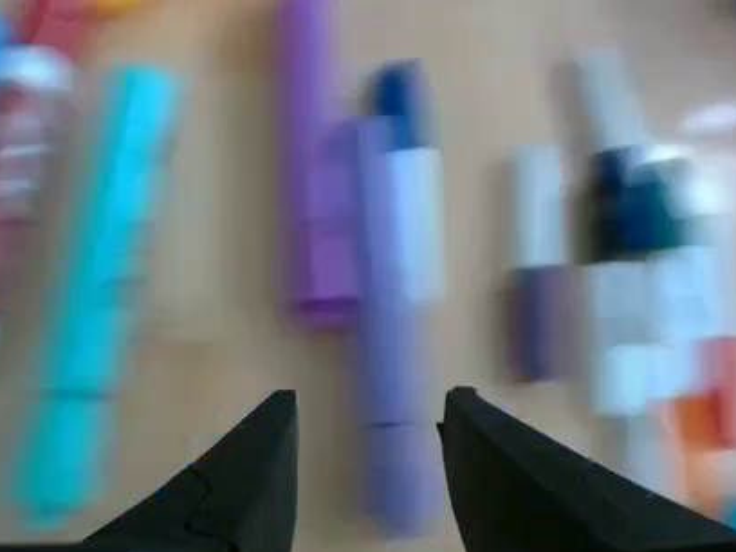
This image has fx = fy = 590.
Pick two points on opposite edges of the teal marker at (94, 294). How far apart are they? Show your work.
Real size ≈ 12.3 cm
Edge pixels: (49, 526), (139, 68)
Apparent size = √((139 - 49)² + (526 - 68)²) = 467 px
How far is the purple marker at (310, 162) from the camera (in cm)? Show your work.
Real size ≈ 1.7 cm
Edge pixels: (282, 164), (339, 161)
Apparent size = √((339 - 282)² + (164 - 161)²) = 57 px
Distance from the camera = focal length · real size / apparent size = 590 · 1.7 / 57 = 17.6 cm
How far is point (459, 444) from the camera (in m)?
0.101
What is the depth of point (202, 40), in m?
0.193
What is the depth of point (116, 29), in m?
0.186
